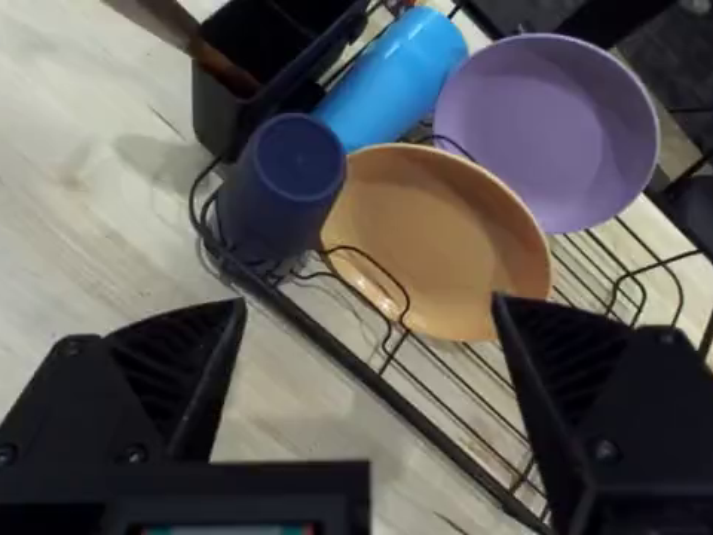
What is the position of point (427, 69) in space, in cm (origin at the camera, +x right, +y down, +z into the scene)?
(5.5, -15.6, 42.5)

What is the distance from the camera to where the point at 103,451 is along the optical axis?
0.371 ft

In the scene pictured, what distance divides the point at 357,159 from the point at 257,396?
192 millimetres

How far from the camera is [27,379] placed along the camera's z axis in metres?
0.360

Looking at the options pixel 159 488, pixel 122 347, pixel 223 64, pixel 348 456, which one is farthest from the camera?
pixel 348 456

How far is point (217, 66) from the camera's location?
12.70 inches

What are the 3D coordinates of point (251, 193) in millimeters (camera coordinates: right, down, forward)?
(-56, -40, 293)

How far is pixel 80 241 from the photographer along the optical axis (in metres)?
0.389

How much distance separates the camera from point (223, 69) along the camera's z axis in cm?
32.8

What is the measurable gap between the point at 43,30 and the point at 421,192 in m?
0.310

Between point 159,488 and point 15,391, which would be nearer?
point 159,488

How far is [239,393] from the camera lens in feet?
1.338

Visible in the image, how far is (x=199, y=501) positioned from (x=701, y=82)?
263.3cm

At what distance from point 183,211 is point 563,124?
30.8cm

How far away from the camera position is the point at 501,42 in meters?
0.393

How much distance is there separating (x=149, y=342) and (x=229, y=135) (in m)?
0.238

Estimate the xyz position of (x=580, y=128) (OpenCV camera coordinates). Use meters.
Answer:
(0.177, -0.110, 0.428)

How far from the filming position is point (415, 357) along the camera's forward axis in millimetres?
466

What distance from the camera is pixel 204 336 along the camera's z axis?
155 millimetres

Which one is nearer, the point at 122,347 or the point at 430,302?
the point at 122,347

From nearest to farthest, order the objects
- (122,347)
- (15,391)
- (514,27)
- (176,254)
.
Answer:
(122,347), (15,391), (176,254), (514,27)

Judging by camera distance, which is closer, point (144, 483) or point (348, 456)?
point (144, 483)

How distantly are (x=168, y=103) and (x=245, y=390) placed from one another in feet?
0.767
